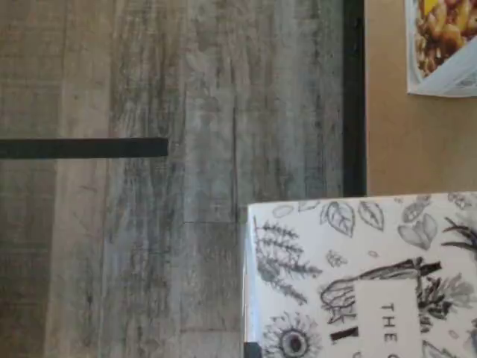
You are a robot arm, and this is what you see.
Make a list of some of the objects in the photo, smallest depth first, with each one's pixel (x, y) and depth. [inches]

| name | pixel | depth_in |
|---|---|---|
| food box | [442, 37] | 11.9 |
| black strip | [354, 178] | 16.3 |
| black strip | [131, 148] | 16.8 |

